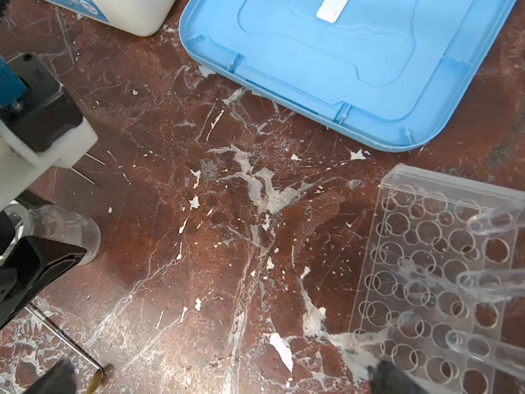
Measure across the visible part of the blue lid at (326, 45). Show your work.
Actual size ≈ 25.4 cm
Endpoints: (183, 45), (490, 45)
Size in pixels = 490 - 183 = 307 px
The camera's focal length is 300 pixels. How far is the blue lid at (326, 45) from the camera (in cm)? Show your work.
Distance = focal length · actual size / size in pixels = 300 · 25.4 / 307 = 24.8 cm
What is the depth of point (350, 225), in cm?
23.6
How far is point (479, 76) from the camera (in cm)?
23.8
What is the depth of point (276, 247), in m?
0.244
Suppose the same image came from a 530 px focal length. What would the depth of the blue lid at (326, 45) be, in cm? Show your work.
Distance = focal length · actual size / size in pixels = 530 · 25.4 / 307 = 43.9 cm
